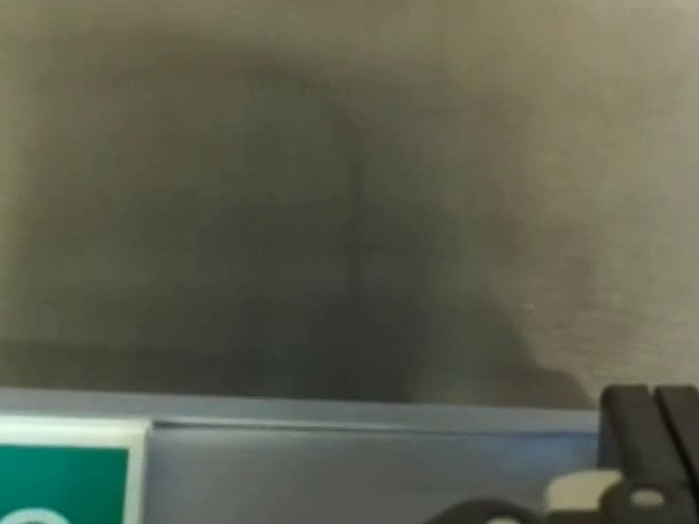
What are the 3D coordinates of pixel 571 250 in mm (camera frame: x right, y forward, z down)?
(50, 230, -3)

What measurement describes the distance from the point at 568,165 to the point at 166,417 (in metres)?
0.129

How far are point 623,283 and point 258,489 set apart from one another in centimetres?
10.1

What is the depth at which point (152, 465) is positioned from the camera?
0.164 metres

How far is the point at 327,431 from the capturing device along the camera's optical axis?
6.78 inches

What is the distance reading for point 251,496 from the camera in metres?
0.166

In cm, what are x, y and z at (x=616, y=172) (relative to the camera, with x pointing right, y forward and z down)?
(6.7, 25.5, -2.3)

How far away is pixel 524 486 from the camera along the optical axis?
0.571ft

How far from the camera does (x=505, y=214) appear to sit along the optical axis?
0.768ft

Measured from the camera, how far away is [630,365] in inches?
8.20

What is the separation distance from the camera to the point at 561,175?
24.9 centimetres

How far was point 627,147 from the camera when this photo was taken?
0.865 feet

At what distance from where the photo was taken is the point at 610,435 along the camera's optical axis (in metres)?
0.152

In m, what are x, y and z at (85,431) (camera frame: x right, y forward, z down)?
(-0.040, 0.164, 0.026)
